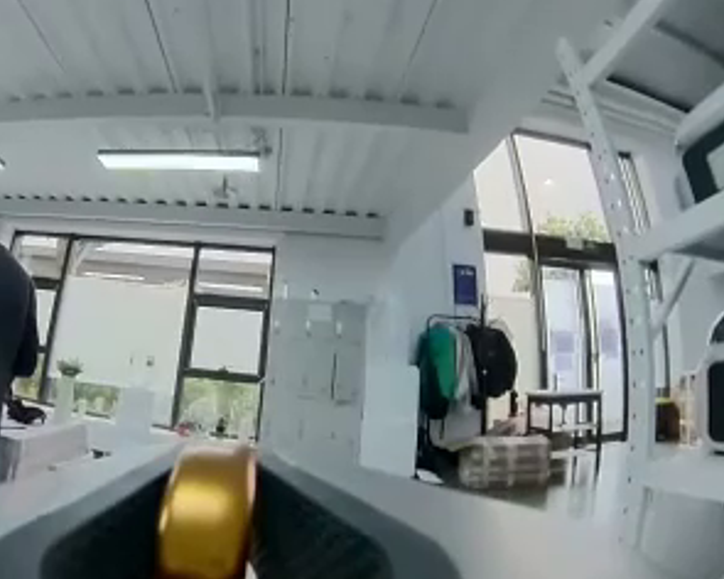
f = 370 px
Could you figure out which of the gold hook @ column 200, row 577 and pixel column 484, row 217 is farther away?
Probably pixel column 484, row 217.
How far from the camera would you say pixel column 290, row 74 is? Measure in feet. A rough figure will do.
6 feet.
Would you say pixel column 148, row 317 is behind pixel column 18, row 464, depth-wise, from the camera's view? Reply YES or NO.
YES
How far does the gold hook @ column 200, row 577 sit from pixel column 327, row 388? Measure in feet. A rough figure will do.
Close to 10 feet.
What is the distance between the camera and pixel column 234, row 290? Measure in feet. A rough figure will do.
Somewhere near 12 feet.
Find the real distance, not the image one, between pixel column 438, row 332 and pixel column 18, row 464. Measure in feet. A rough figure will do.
My estimate is 10 feet.
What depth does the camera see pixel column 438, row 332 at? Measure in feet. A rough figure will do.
Approximately 11 feet.
